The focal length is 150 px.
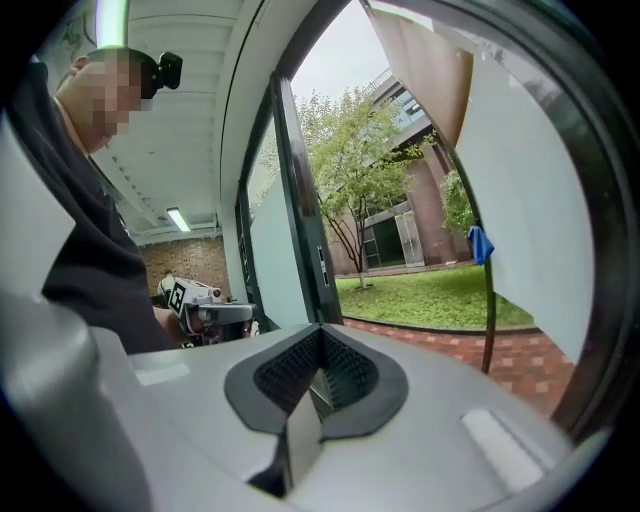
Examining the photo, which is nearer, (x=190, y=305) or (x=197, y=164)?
(x=190, y=305)

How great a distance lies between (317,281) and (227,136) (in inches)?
69.44

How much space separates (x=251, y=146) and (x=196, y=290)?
172.1 cm

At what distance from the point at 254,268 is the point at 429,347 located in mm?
2365

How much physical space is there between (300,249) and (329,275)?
14.9 centimetres

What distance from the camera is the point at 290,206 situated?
0.597 m

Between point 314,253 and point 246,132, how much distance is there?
1593 millimetres

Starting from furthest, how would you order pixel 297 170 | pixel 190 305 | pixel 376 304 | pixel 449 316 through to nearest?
pixel 376 304
pixel 449 316
pixel 297 170
pixel 190 305

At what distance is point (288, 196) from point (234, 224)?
268.0cm

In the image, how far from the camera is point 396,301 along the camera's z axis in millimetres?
2909

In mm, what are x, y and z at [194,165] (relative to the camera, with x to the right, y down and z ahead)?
(-1650, -1152, 1467)

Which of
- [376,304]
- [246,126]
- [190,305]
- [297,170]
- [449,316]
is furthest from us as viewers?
[376,304]

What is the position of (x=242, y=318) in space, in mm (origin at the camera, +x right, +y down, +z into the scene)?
(-123, 102, 212)

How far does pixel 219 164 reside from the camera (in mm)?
1568

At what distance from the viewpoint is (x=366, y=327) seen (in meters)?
2.272

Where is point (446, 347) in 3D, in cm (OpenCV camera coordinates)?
(130.9, 98.0, 115.2)

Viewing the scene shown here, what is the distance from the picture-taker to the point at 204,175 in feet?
5.620

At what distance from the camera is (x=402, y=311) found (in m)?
2.381

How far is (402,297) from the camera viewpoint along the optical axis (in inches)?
118.31

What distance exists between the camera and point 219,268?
3.625 meters

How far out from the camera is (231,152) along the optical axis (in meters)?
1.434

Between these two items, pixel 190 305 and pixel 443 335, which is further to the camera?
pixel 443 335

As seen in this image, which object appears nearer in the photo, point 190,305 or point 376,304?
point 190,305
